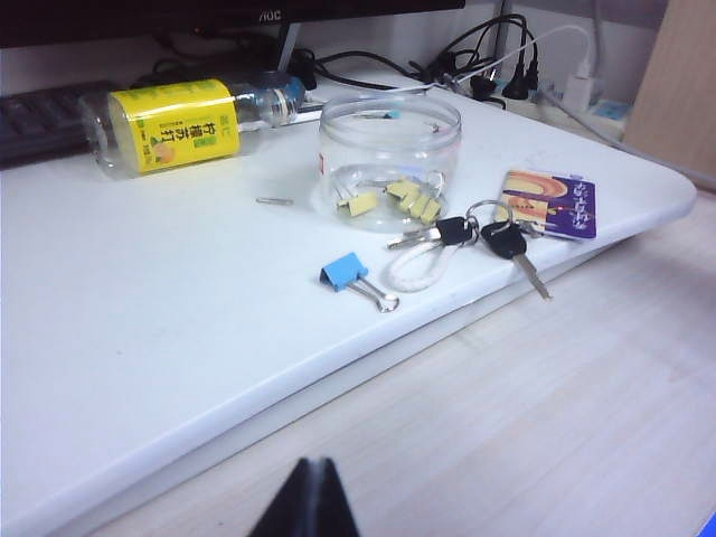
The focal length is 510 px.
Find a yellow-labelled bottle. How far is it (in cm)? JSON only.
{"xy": [180, 112], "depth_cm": 39.2}
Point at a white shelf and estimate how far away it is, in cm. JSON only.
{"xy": [135, 337], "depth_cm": 25.4}
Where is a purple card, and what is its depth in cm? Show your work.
Location: (550, 204)
Endpoints: (501, 199), (595, 210)
Size in pixels = √((595 − 501)² + (210 − 199)²) = 95 px
Physical size ≈ 6.9 cm
Distance = focal length × physical size ÷ size in pixels = 510 × 6.9 ÷ 95 = 37.0 cm
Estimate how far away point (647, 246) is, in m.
0.462
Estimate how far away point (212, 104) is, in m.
0.405
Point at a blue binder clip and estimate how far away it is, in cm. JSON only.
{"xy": [345, 272], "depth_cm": 29.6}
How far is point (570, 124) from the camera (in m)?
0.676
